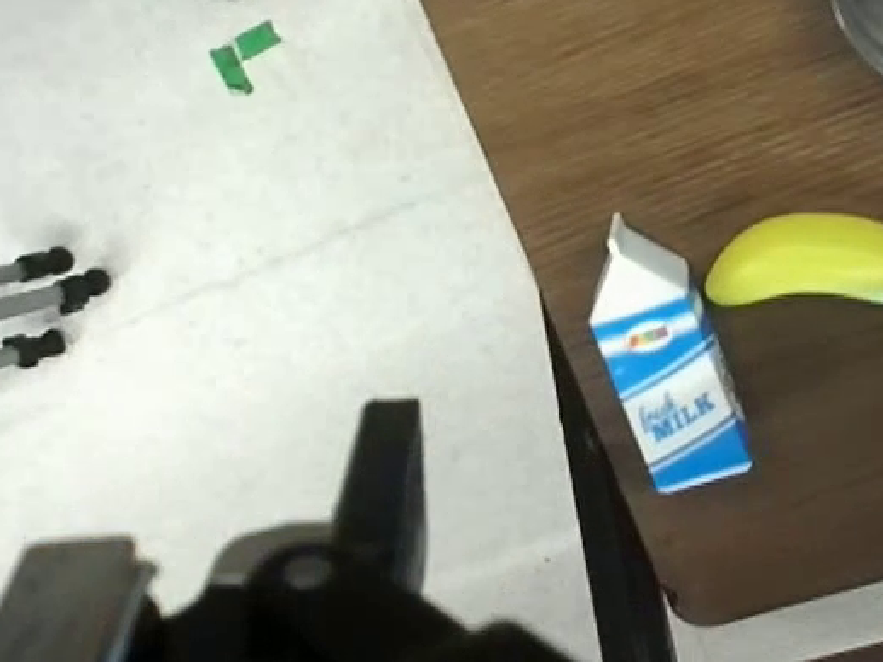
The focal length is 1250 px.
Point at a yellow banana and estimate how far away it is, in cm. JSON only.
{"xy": [805, 253], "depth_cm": 47.7}
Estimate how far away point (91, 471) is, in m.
1.392
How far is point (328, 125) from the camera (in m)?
1.253
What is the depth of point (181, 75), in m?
1.244
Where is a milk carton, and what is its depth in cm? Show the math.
Position in the image: (646, 318)
Opposite edges: (612, 219), (708, 481)
Size in pixels = √((708 - 612)² + (481 - 219)²) = 279 px
True size ≈ 10.9 cm
Distance = focal length · true size / size in pixels = 1250 · 10.9 / 279 = 48.8 cm
